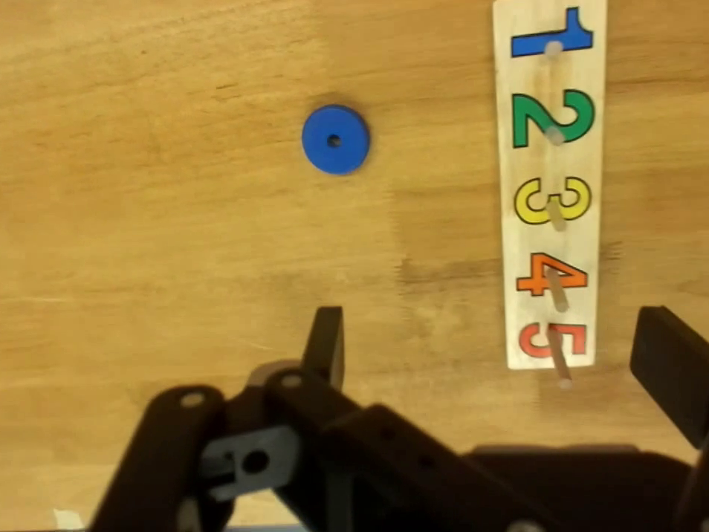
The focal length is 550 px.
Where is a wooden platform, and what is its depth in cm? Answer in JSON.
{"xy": [549, 162], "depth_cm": 30.4}
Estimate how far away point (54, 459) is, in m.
0.450
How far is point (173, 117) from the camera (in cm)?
32.0
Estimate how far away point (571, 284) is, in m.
0.334
